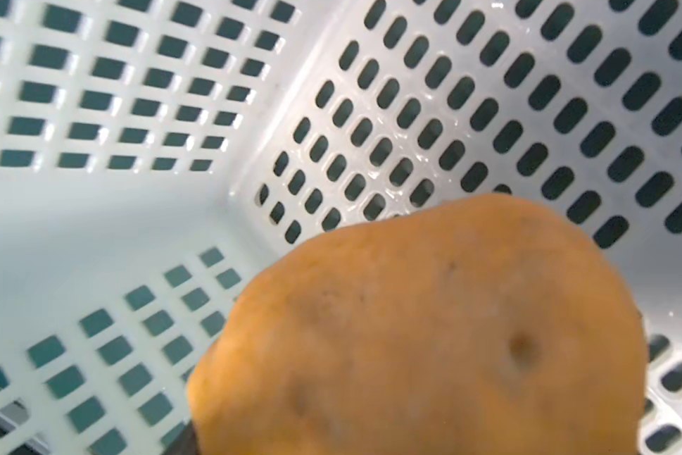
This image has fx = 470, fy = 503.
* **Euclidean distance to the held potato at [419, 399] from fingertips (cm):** 3.3
